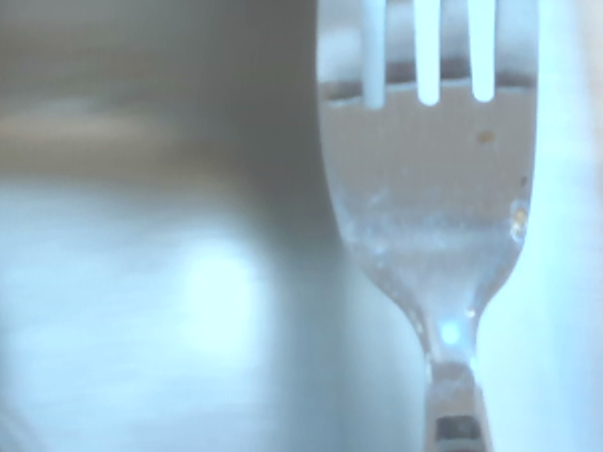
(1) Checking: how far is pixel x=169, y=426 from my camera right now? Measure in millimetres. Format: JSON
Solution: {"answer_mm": 437}
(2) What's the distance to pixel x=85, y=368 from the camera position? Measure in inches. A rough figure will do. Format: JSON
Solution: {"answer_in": 17}
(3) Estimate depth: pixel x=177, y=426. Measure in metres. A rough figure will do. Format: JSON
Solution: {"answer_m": 0.44}
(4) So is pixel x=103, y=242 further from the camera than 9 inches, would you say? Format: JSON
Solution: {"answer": true}
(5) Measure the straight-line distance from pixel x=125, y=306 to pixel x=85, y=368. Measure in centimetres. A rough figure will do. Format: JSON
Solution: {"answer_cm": 3}
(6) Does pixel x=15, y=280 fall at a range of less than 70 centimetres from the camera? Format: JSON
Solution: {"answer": true}
